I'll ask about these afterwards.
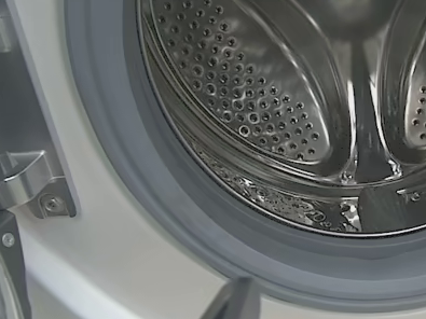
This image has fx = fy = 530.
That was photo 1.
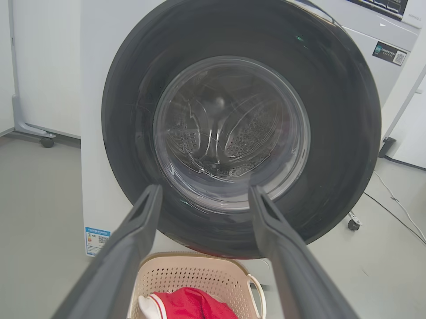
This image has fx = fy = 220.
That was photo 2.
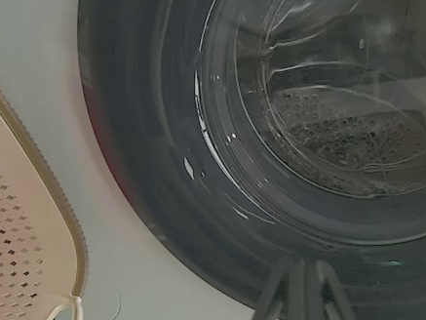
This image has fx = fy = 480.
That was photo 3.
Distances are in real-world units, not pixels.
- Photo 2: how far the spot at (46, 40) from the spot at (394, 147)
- I get 150.0 inches.
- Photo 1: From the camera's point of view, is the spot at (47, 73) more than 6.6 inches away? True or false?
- True.
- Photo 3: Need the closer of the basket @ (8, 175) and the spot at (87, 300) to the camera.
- That's the basket @ (8, 175).
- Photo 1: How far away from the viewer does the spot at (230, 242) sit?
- 13.4 inches from the camera.
